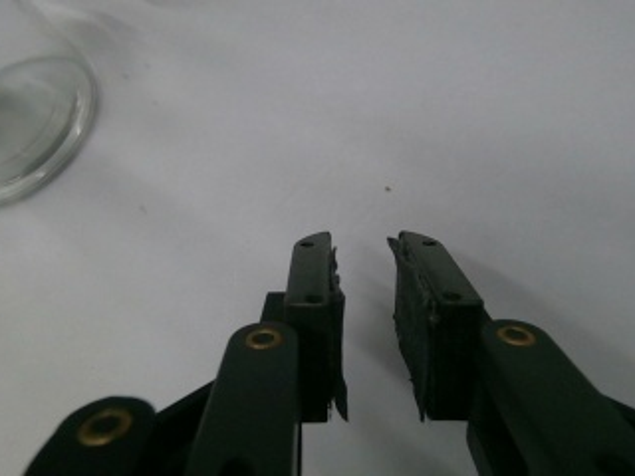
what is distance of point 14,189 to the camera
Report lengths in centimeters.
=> The depth is 16.5 cm.
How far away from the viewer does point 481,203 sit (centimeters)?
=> Looks like 12.6 cm.
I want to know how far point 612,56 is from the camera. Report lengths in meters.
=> That's 0.134 m.
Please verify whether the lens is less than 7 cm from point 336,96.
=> Nope
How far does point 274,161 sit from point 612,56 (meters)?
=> approx 0.114 m
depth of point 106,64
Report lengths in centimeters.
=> The depth is 18.0 cm.
